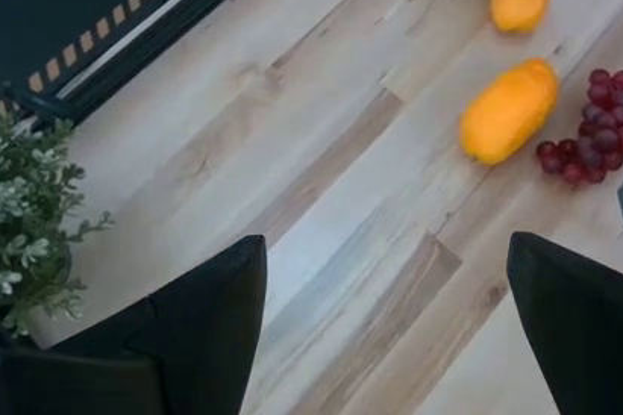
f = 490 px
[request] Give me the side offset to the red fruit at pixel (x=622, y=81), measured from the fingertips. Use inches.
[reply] right 9.4 in
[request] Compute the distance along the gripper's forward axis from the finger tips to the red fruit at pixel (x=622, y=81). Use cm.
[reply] 34.5 cm
